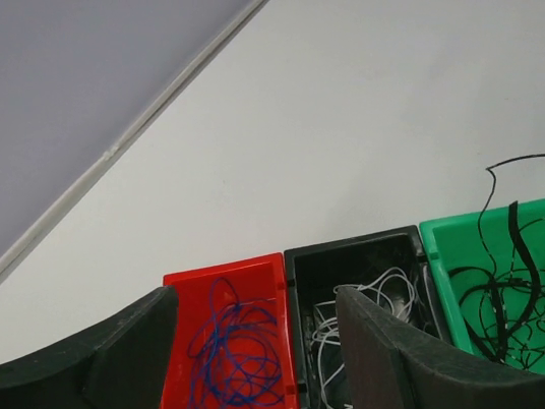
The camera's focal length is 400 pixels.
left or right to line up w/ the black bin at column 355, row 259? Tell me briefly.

Right.

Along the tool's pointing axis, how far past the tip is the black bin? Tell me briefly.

Roughly 0.143 m.

